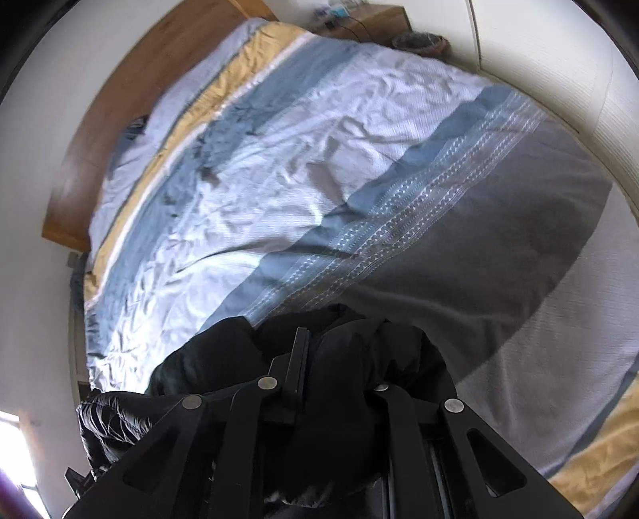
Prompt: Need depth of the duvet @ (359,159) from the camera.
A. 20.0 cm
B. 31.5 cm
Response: B.

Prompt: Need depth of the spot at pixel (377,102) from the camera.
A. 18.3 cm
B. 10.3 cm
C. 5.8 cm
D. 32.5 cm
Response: D.

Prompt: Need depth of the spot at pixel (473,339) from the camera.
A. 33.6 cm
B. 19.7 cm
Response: B.

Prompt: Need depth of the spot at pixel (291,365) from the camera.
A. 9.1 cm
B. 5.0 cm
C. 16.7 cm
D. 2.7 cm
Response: A.

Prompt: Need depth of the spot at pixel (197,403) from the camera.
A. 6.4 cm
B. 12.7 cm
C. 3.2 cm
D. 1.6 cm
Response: A.

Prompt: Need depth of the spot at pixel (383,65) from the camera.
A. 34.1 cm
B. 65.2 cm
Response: A.

